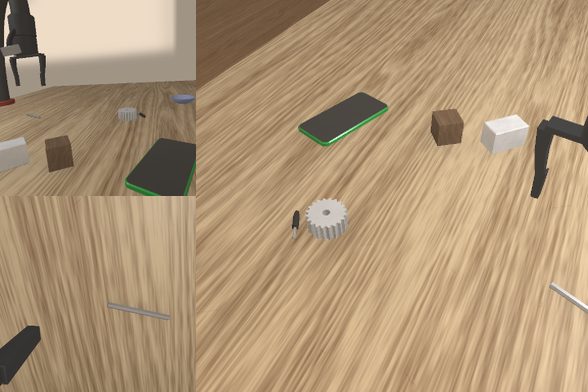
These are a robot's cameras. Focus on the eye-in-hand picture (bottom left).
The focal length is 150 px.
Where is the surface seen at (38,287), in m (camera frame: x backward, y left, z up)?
(-0.203, 0.079, 0.008)

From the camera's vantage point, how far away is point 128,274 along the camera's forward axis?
0.19 meters

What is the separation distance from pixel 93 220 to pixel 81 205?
2.1cm

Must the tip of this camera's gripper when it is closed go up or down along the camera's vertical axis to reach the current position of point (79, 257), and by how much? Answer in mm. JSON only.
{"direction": "up", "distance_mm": 72}

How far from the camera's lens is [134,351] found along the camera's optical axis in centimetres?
22.0

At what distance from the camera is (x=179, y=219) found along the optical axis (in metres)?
0.18

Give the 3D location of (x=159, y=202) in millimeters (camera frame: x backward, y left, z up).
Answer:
(-174, -71, 106)

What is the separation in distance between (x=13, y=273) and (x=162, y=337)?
0.22m

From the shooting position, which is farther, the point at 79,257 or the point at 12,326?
the point at 12,326

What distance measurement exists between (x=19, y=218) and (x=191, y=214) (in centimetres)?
20.4

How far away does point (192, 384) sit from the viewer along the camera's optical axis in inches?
9.02

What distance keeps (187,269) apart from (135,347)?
127mm

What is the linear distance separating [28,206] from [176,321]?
23.8 centimetres

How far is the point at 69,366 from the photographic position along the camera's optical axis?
0.754 feet

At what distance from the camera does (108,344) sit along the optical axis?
0.22 m

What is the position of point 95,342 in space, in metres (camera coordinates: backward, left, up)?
(-0.219, 0.003, -0.070)

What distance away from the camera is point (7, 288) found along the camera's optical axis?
205 millimetres

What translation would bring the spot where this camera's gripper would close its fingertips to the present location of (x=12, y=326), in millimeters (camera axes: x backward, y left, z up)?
(-122, 134, -20)

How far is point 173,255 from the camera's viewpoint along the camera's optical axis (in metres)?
0.19

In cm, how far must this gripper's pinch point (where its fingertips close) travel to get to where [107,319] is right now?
11.4

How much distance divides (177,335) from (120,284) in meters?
0.11

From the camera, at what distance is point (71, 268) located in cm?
19.6
